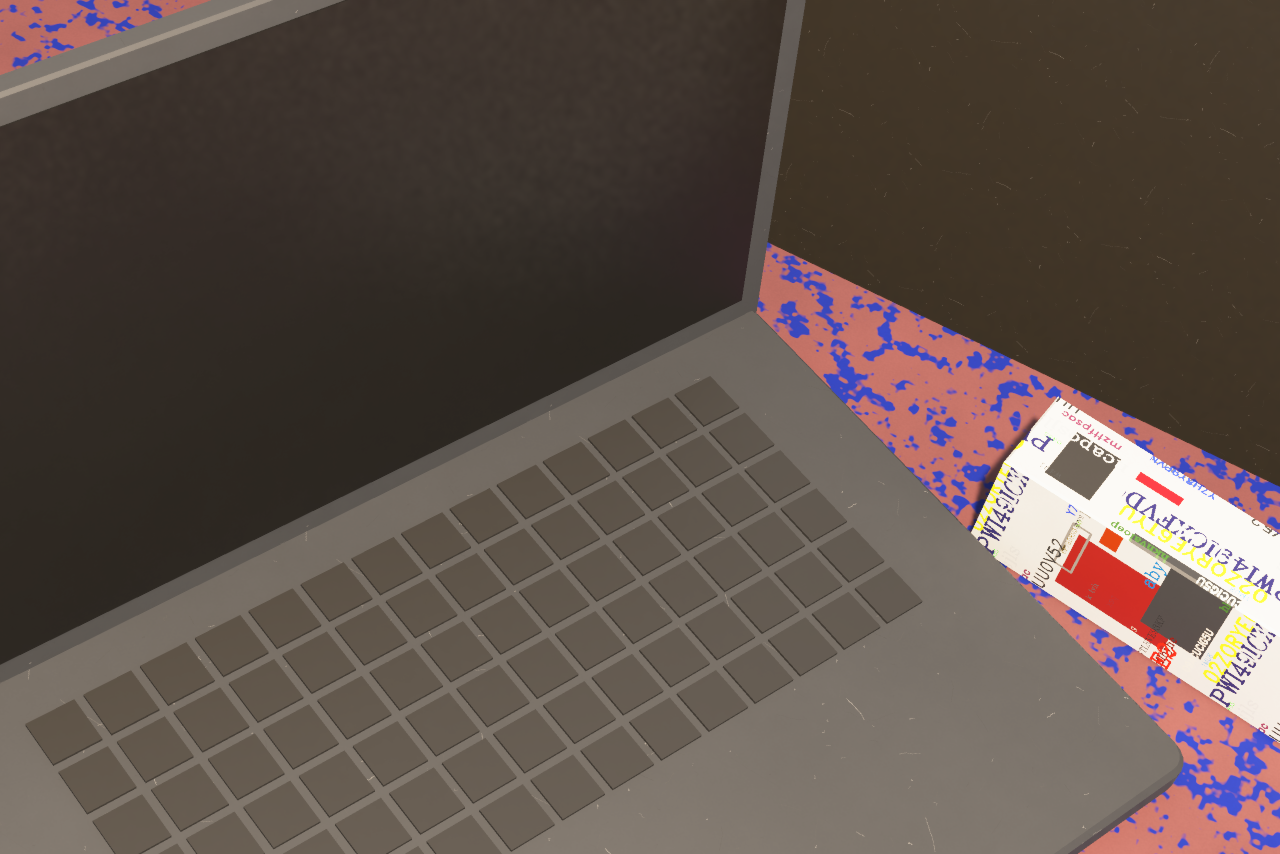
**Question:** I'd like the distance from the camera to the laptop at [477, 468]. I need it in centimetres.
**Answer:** Approximately 77.7 cm.

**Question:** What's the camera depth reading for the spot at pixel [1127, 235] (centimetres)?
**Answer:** Close to 114.6 cm.

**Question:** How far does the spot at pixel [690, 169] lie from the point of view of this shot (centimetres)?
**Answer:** Maybe 76.6 cm.

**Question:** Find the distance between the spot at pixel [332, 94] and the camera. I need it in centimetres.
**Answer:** That's 63.8 cm.

